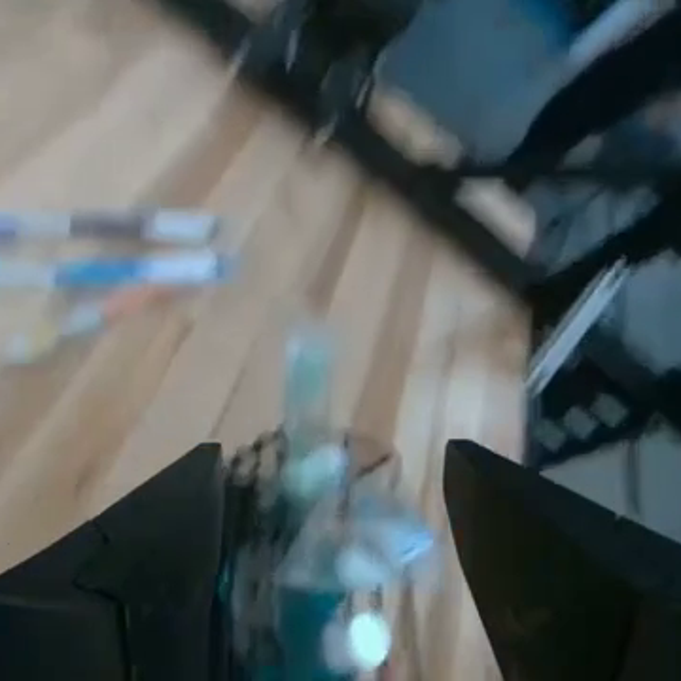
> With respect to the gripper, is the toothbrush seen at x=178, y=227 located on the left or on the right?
Left.
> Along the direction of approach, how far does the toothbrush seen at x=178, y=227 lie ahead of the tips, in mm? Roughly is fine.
Around 345 millimetres.
